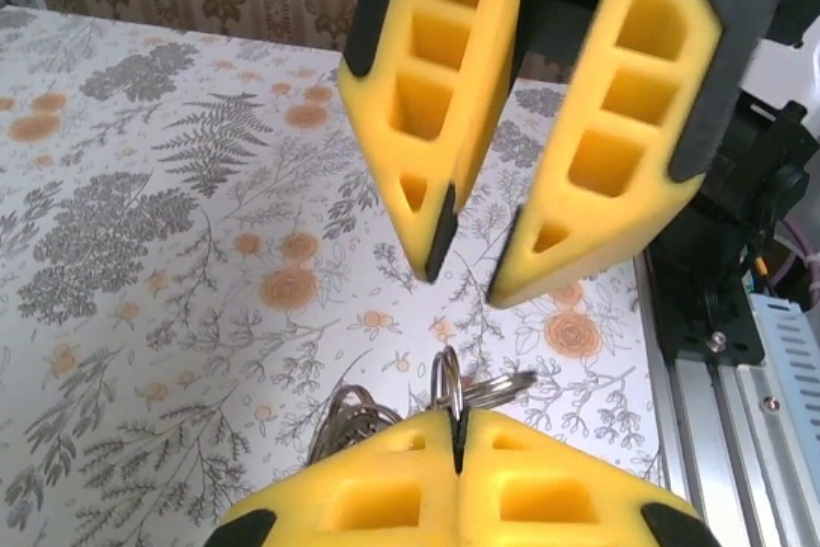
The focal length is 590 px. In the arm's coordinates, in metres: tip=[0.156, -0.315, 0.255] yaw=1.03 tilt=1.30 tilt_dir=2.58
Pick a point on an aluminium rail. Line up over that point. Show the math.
Aluminium rail: at (733, 452)
Spot straight below the gripper: below the image
Error right in the image: about 0.190 m
Error up in the image: about 0.130 m
Image right, in the arm's axes = (cos(yaw), sin(yaw)) = (cos(1.03), sin(1.03)) = (0.515, 0.857)
Image up, in the arm's axes = (-sin(yaw), cos(yaw)) = (-0.857, 0.515)
Move = error right * image right + error up * image up = 0.190 * (0.515, 0.857) + 0.130 * (-0.857, 0.515) = (-0.014, 0.230) m
Target = tip + move = (0.156, -0.315) + (-0.014, 0.230) = (0.142, -0.085) m
Distance to move = sqrt((-0.014)^2 + 0.230^2) = 0.230 m
Already lined up (within 0.02 m)? 0.230 >= 0.02, so no
